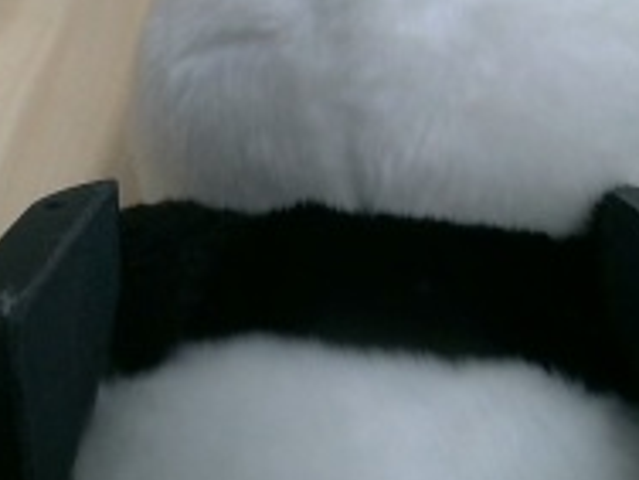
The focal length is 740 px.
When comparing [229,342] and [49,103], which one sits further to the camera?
[49,103]

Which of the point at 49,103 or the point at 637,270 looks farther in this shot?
the point at 49,103

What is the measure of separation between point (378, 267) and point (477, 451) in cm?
2.5

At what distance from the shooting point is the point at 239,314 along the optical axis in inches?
3.68

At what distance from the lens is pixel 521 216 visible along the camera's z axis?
0.318 feet

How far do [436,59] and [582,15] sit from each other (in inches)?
0.81

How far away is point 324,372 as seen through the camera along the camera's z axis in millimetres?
90

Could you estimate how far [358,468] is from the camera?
3.33 inches

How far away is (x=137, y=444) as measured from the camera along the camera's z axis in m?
0.086

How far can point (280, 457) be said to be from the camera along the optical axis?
0.085 m

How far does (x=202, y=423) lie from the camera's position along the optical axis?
87mm

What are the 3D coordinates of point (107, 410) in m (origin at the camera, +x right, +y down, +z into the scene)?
(-0.026, 0.021, 0.091)

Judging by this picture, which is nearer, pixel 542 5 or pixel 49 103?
pixel 542 5

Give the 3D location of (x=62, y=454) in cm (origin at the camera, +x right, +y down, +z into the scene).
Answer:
(-2.8, 2.3, 8.2)

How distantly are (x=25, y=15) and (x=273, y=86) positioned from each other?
0.696ft

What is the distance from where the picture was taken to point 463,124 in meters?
0.092

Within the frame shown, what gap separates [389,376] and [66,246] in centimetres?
4.1

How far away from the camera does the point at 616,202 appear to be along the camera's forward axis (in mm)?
94

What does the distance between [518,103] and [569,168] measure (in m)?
0.011

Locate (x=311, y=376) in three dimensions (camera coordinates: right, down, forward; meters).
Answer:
(-0.001, 0.016, 0.090)
